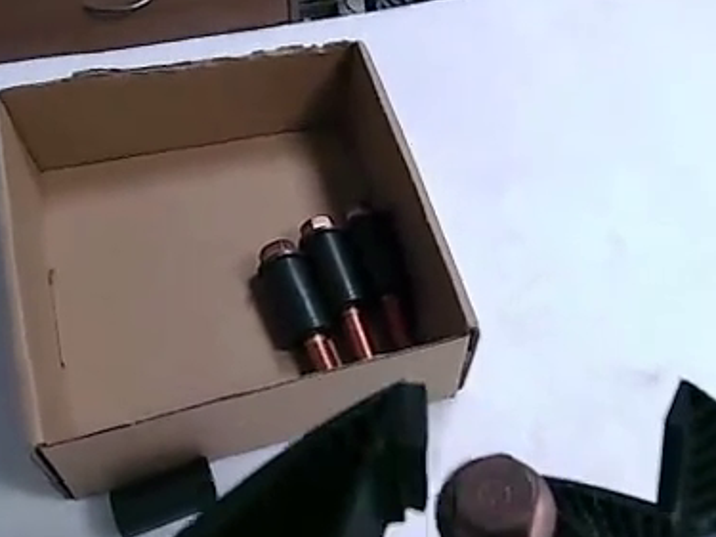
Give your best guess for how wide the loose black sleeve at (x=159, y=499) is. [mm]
17 mm

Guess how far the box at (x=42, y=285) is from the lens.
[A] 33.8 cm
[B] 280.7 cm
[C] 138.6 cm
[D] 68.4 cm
[A] 33.8 cm

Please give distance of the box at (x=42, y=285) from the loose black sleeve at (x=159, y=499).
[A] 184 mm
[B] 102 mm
[B] 102 mm

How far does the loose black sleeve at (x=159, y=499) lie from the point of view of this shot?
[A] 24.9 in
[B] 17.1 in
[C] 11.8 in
[C] 11.8 in

